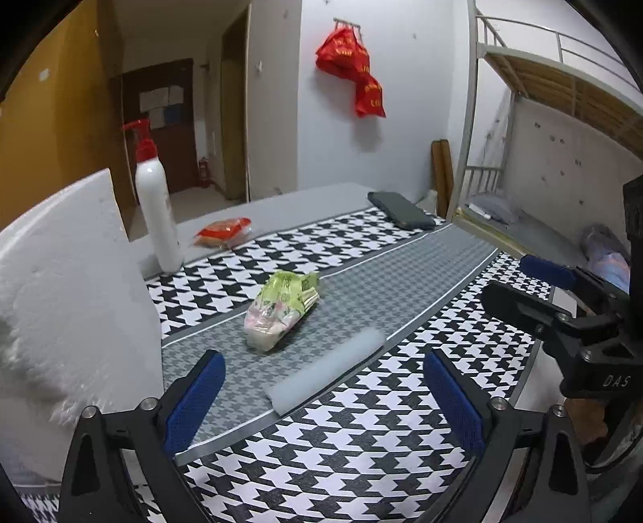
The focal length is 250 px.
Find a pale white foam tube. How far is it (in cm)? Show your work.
Position in the image: (318, 375)
Edges: (320, 357), (334, 380)
Size in the image = √((334 - 320)² + (380 - 357)²) = 27 px
Physical size ≈ 2.0 cm
Depth = focal length · physical size / size in the image = 250 · 2.0 / 27 = 18.5 cm
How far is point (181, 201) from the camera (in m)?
2.714
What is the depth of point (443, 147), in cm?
184.2
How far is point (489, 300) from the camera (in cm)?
10.9
